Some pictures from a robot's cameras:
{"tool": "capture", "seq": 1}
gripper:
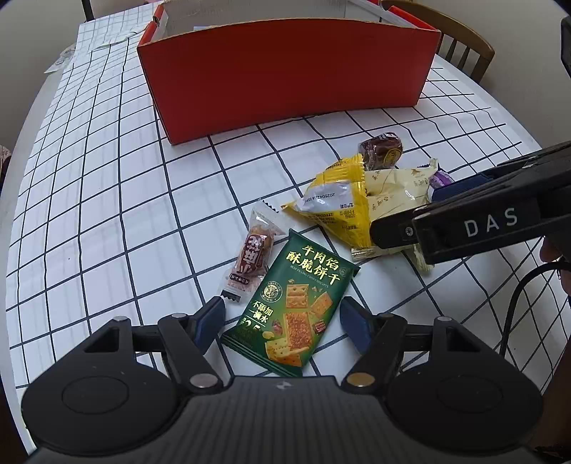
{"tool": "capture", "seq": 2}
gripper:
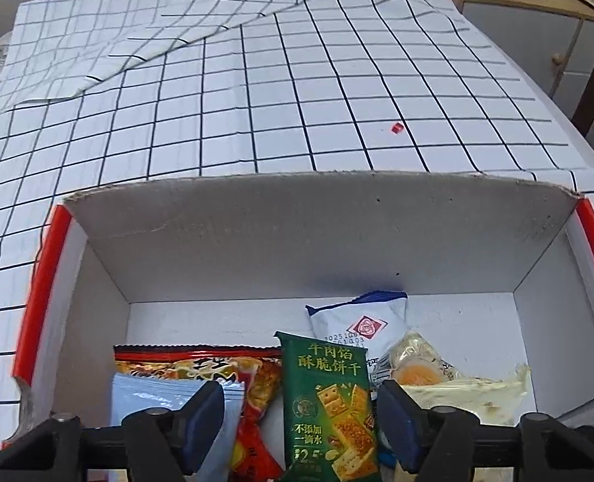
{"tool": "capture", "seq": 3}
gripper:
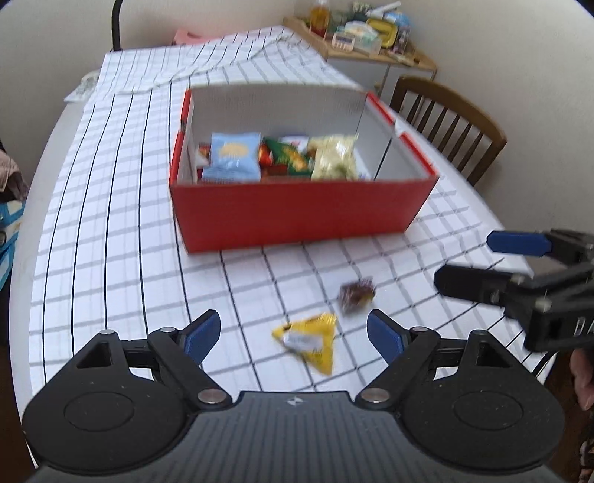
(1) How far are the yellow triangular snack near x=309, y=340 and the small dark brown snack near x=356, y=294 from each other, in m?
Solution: about 0.068 m
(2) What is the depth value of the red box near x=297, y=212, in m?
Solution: about 0.277 m
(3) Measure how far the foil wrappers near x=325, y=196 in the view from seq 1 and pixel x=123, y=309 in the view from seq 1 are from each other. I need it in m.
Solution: about 0.162 m
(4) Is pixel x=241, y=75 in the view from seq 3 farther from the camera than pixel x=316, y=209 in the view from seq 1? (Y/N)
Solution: Y
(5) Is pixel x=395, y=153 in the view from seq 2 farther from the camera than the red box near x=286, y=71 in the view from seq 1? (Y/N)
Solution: Y
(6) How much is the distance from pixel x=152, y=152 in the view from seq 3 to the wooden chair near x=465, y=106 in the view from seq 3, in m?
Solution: about 0.999 m
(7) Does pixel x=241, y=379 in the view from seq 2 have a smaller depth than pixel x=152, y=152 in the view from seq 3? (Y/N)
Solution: Y
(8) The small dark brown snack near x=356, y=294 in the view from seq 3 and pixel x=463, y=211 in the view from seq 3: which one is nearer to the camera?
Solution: the small dark brown snack near x=356, y=294 in the view from seq 3
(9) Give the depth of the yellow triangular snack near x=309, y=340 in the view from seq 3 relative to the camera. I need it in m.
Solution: about 0.238 m
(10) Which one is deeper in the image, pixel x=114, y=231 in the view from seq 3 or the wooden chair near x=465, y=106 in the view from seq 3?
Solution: the wooden chair near x=465, y=106 in the view from seq 3
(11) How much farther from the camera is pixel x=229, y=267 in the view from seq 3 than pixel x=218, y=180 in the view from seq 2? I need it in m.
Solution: 0.105 m
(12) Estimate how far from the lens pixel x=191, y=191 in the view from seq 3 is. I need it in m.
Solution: about 0.222 m
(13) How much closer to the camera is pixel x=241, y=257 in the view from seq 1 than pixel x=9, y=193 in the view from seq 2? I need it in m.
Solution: 0.187 m
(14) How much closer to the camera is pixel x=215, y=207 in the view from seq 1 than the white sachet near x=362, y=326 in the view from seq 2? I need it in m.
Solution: 0.048 m
